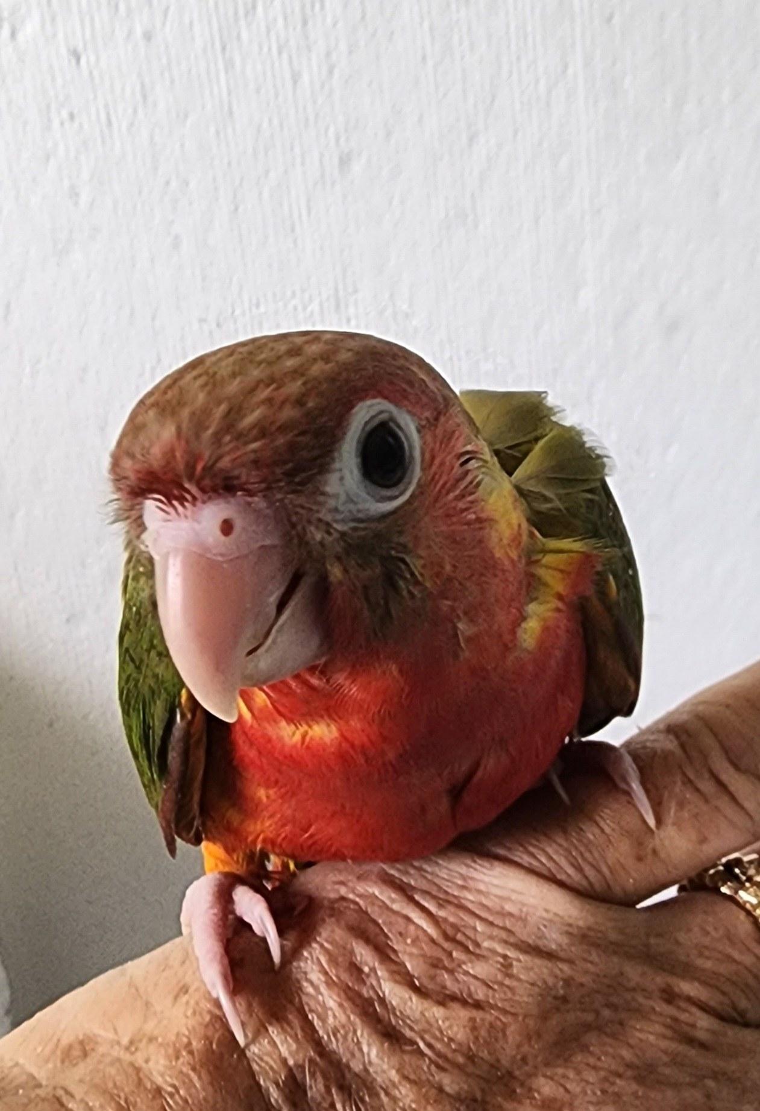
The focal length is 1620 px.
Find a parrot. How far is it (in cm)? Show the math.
Location: (355, 615)
Opposite edges: (216, 997), (443, 381)
Size in the image = sqrt((443 - 216)**2 + (997 - 381)**2) = 656 px
Physical size ~ 7.5 cm
Distance = focal length * physical size / size in the image = 1620 * 7.5 / 656 = 18.5 cm
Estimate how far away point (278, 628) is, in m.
0.167
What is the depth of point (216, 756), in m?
0.207
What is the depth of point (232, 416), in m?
0.161
